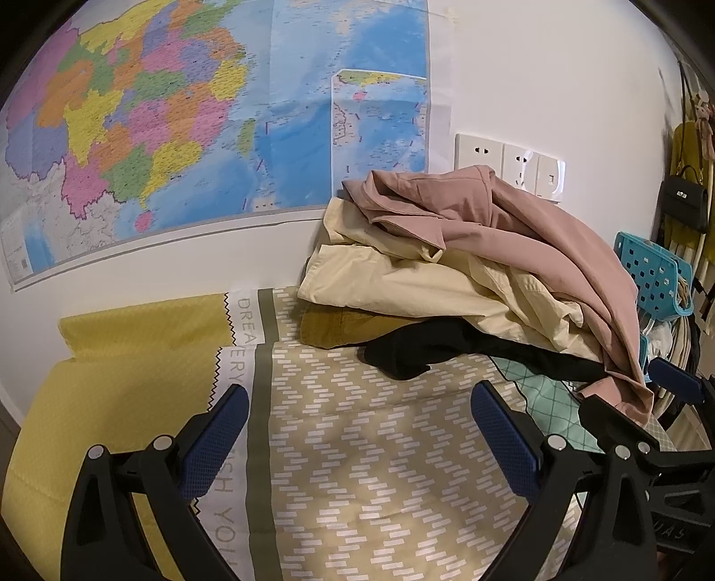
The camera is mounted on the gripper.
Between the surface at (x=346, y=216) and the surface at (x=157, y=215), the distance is 28.7 centimetres.
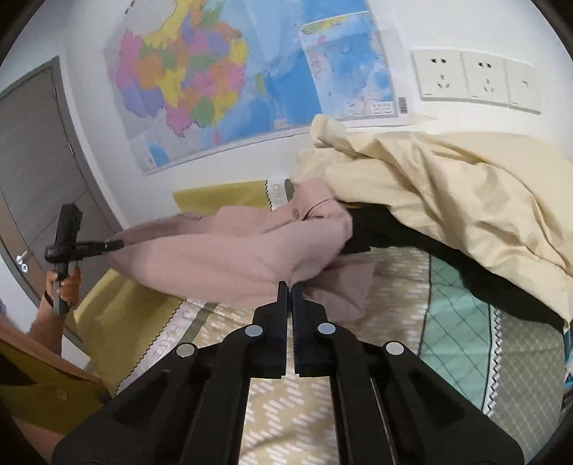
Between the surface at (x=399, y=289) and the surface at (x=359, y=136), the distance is 19.3 centimetres.
